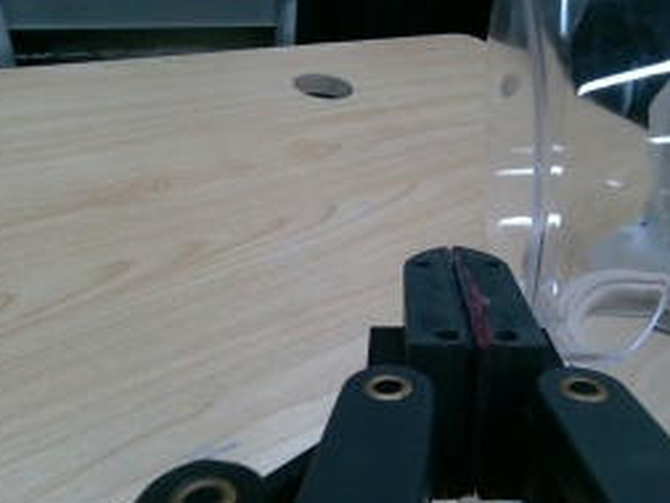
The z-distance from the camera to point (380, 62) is 53.8 cm.
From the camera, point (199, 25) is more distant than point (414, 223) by 128.4 cm.
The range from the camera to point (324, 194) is 35.2 cm.
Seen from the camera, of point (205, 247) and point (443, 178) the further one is point (443, 178).
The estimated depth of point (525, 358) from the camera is 7.8 cm.
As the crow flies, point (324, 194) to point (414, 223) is 5.8 cm.
